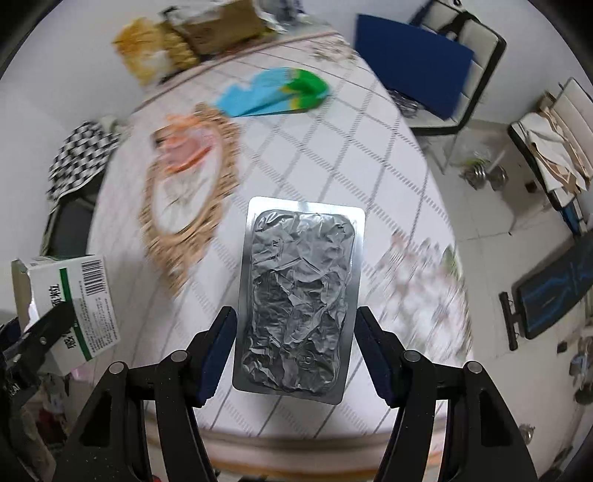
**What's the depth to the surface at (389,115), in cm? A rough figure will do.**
28cm

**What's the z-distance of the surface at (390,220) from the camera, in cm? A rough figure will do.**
24cm

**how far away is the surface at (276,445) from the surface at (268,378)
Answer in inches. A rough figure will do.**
7in

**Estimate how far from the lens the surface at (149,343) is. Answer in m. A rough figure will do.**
0.27m

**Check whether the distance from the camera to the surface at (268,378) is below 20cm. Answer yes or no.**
yes

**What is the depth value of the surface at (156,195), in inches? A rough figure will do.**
13in

